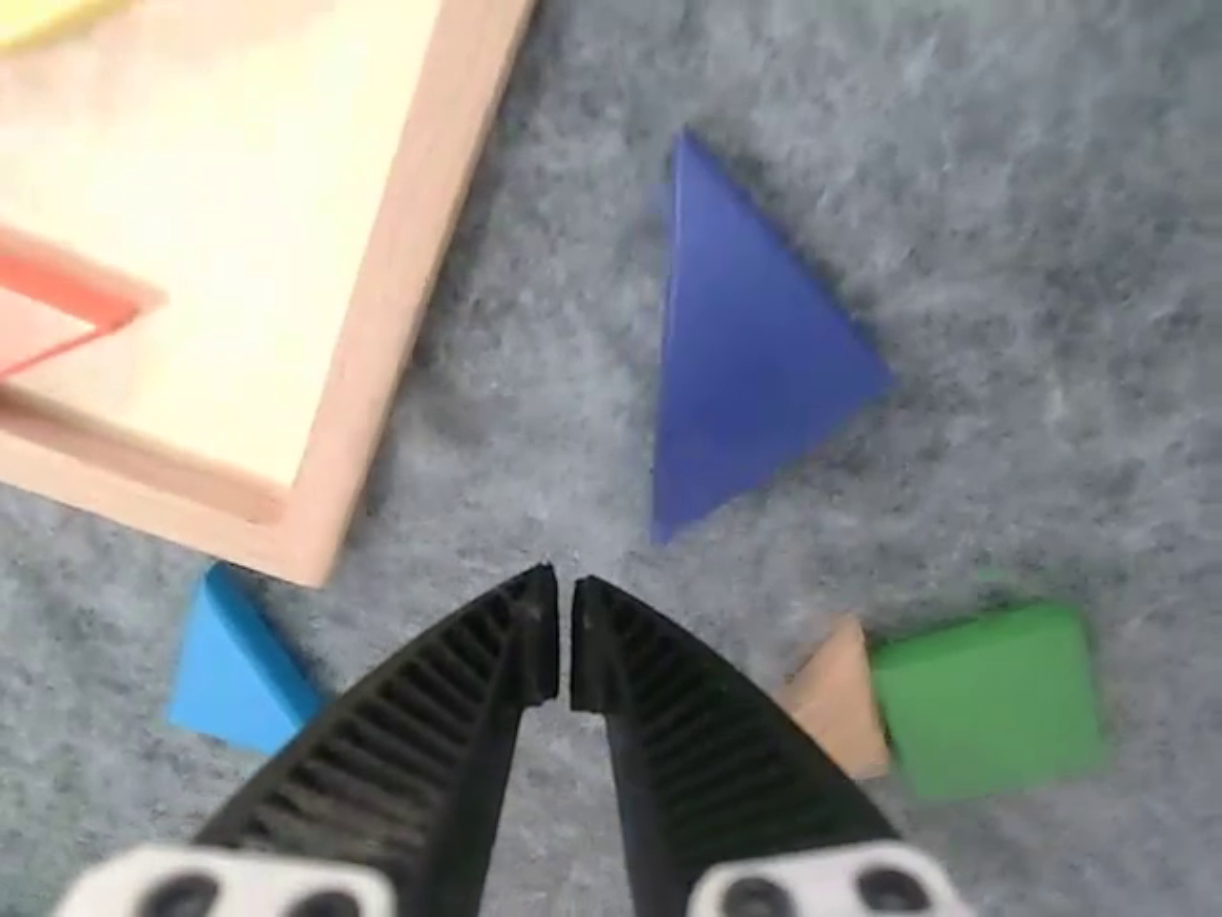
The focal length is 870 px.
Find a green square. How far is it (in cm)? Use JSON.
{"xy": [991, 698], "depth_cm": 15.7}
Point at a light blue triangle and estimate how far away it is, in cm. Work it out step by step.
Position in the image: (235, 669)
Endpoints: (168, 714), (273, 638)
Apparent span = √((273 - 168)² + (714 - 638)²) = 130 px
Real span ≈ 2.5 cm
Distance = focal length × real span / apparent span = 870 × 2.5 / 130 = 16.7 cm
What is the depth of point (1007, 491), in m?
0.147
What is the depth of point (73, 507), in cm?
15.4
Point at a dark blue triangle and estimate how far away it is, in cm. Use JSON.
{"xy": [749, 365], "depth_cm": 13.2}
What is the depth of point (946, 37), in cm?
11.7
